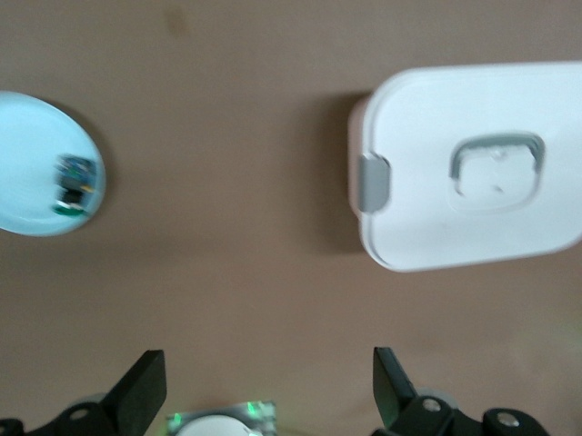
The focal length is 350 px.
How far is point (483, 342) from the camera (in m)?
0.708
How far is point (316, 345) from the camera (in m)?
0.641
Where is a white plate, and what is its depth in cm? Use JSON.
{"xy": [37, 133], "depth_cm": 45.7}
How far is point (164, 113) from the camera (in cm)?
47.6
